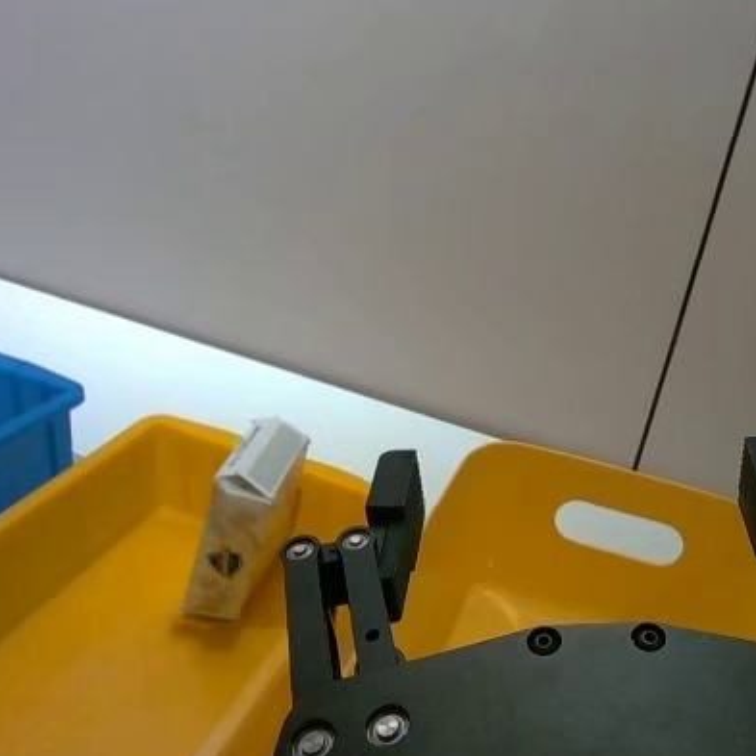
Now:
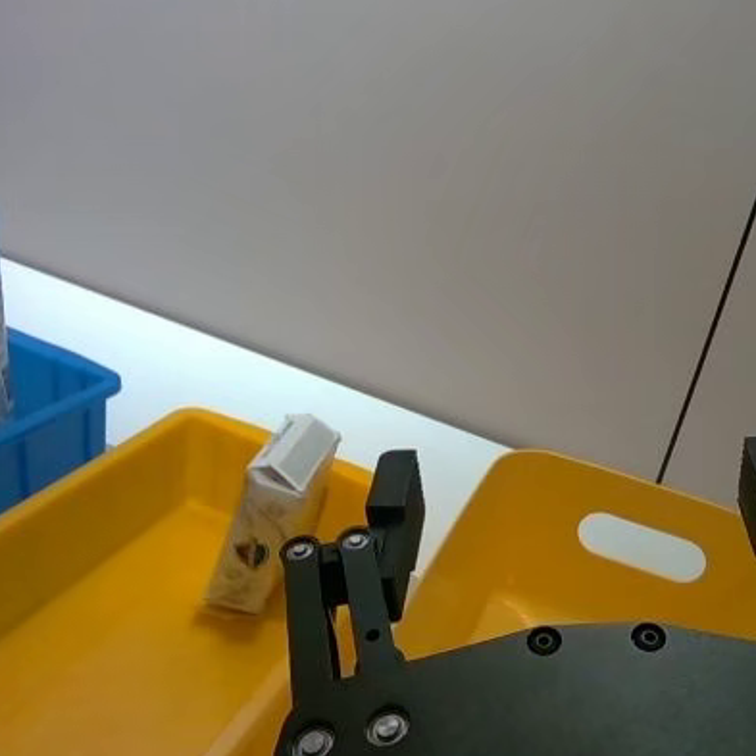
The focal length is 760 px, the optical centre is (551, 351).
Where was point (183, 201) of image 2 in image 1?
[139, 200]
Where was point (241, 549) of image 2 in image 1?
[214, 558]
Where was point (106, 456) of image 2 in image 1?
[75, 469]
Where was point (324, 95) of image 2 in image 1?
[277, 87]
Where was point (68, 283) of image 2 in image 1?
[25, 289]
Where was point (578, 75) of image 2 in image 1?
[535, 60]
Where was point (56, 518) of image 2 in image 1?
[23, 536]
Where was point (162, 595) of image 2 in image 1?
[138, 606]
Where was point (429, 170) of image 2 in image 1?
[390, 160]
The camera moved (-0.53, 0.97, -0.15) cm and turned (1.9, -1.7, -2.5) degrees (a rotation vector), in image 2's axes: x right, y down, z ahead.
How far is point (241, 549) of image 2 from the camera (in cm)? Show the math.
In image 1: (214, 558)
Lens distortion: small
With the camera's turn undone = (214, 558) rotated by (-1.9, 1.7, 2.5) degrees = (228, 568)
Disparity in y = 568 - 549 = 19 px
Pixels from centre = 568 - 351 = 217 px
Depth = (focal length * move down - pixels from centre * move ahead) / disparity = (760 * 0.97 - 217 * (-0.15)) / 19 = (737.2 - (-32.55)) / 19 = 769.75 / 19 = 40.5 cm
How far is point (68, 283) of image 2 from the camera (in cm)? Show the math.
In image 1: (25, 289)
Lens distortion: too large to triangulate
Depth ≈ 73.6 cm
